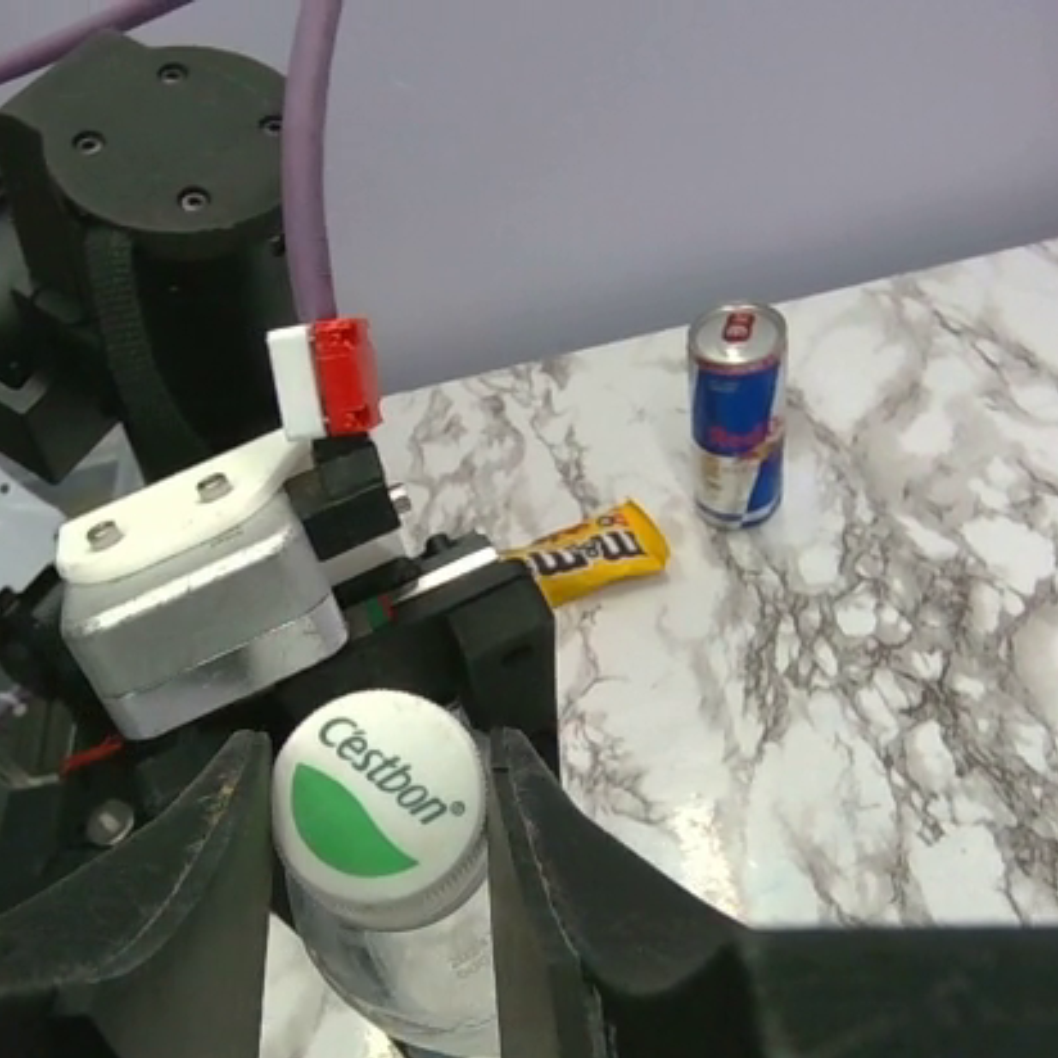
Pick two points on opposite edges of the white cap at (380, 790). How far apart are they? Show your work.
Physical size ≈ 3.2 cm
Endpoints: (380, 692), (380, 928)
Size in pixels = 928 - 692 = 236 px
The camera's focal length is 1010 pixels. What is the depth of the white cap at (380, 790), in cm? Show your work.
Distance = focal length · physical size / size in pixels = 1010 · 3.2 / 236 = 13.7 cm
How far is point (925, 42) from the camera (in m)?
0.65
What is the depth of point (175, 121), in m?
0.21
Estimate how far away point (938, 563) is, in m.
0.57
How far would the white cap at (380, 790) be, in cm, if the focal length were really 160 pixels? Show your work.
Distance = focal length · physical size / size in pixels = 160 · 3.2 / 236 = 2.2 cm
